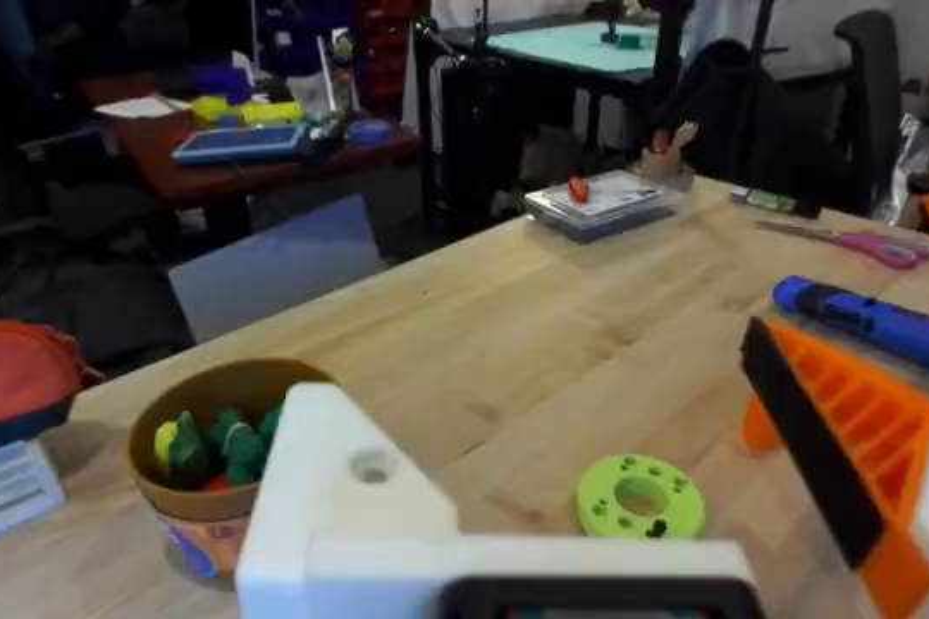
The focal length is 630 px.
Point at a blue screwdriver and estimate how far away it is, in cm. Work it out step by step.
Pixel: (888, 327)
Endpoints: (882, 351), (896, 305)
Apparent size = sqrt((896 - 882)^2 + (351 - 305)^2) = 48 px
Physical size: about 4.6 cm
Distance from the camera = focal length * physical size / apparent size = 630 * 4.6 / 48 = 60.4 cm
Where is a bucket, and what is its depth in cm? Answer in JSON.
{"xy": [217, 456], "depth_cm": 43.4}
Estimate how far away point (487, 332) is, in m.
0.67
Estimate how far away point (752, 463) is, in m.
0.50
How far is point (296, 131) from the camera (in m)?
1.64
